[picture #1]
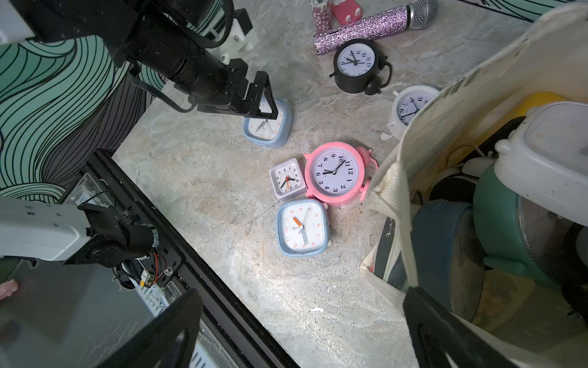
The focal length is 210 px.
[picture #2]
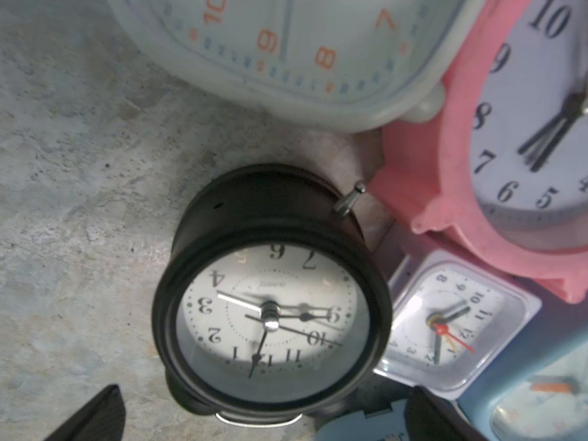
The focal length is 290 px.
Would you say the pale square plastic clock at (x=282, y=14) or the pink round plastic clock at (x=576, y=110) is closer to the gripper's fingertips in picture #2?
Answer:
the pale square plastic clock
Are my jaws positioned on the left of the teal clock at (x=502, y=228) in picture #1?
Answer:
yes
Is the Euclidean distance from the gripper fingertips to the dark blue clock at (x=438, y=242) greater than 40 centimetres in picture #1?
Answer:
no
